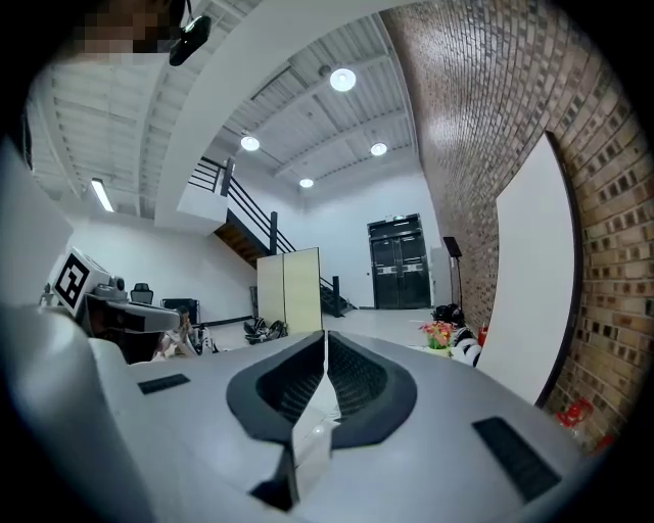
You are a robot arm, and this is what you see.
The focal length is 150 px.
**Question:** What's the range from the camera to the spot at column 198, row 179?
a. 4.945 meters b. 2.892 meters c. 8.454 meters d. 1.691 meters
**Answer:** b. 2.892 meters

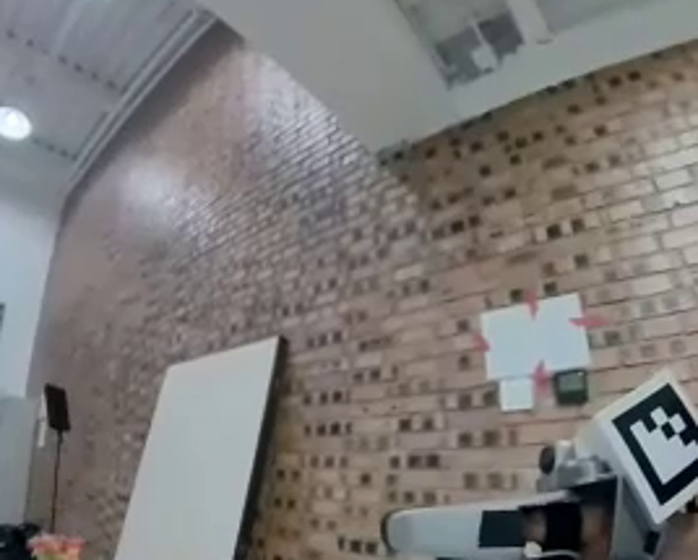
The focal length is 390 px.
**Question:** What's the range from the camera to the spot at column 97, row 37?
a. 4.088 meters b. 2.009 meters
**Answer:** a. 4.088 meters

